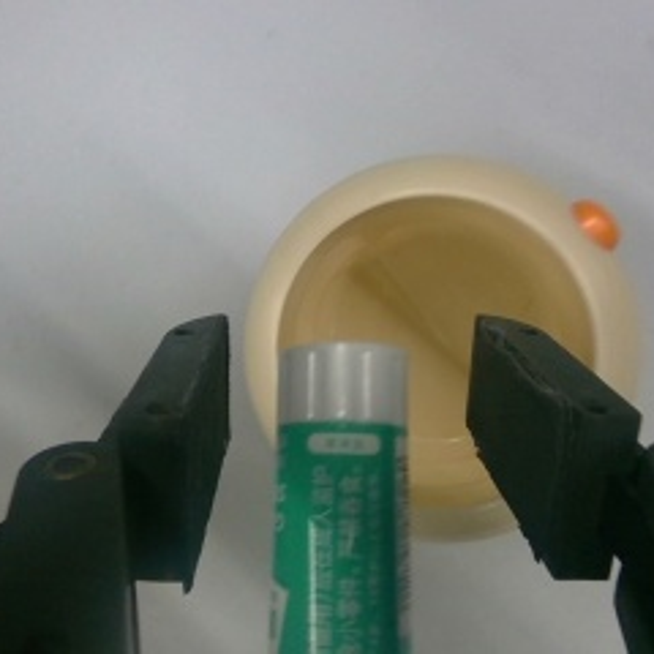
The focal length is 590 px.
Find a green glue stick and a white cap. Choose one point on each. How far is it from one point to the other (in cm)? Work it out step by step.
Green glue stick: at (341, 475), depth ~ 8.6 cm
White cap: at (341, 377), depth ~ 8.9 cm
Difference in the image plane ~ 1.4 cm
Depth difference = 8.9 - 8.6 = 0.3 cm
Total distance = sqrt(difference in the image plane**2 + depth difference**2) = sqrt(1.4**2 + 0.3**2) = 1.4 cm
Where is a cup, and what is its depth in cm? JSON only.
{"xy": [407, 243], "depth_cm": 24.2}
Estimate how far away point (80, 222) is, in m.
0.282
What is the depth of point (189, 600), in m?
0.267
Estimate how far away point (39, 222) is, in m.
0.287
